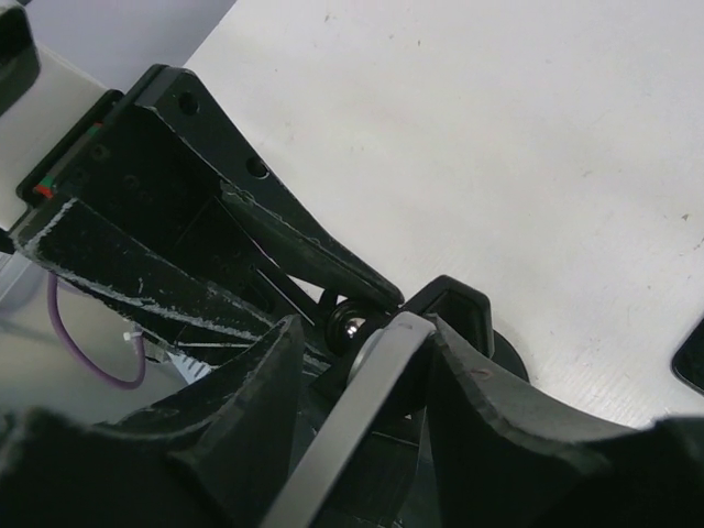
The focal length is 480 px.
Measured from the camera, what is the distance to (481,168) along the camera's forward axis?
0.423 meters

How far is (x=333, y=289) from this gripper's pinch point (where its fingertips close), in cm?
4.5

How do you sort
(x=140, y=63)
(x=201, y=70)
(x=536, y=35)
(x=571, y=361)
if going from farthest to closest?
(x=140, y=63) → (x=201, y=70) → (x=536, y=35) → (x=571, y=361)

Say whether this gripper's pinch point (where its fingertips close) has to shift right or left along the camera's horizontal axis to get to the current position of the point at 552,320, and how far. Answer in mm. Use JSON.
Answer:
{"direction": "right", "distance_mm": 152}

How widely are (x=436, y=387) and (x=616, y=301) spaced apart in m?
0.313

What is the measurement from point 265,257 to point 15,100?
10.8 centimetres

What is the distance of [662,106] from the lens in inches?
14.81

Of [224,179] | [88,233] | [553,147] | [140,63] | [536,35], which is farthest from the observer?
[140,63]

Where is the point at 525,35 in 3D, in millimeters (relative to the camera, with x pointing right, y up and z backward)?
(166, 221, -449)

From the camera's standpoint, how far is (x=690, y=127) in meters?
0.362

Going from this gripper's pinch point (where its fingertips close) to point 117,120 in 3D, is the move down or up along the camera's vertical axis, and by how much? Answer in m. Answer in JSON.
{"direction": "up", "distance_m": 0.066}

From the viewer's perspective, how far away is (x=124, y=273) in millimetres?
152

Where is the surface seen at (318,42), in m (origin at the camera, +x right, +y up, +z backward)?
(-0.042, 0.263, -0.559)

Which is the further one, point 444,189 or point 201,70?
point 201,70

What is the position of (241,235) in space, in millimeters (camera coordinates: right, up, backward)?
(-51, 13, -213)

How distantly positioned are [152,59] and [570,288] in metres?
0.642

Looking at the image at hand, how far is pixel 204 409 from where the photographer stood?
0.077m

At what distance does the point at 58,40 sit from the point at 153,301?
627 millimetres

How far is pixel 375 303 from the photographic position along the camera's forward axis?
186mm

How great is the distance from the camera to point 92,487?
3.0 centimetres

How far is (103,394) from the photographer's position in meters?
0.515

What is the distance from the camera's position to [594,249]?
1.187ft

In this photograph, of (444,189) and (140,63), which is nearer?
(444,189)

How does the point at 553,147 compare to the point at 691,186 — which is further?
the point at 553,147

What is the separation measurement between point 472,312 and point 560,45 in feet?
1.207

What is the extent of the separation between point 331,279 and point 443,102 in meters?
0.332

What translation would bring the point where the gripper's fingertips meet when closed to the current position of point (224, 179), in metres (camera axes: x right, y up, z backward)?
(-0.048, 0.049, -0.025)
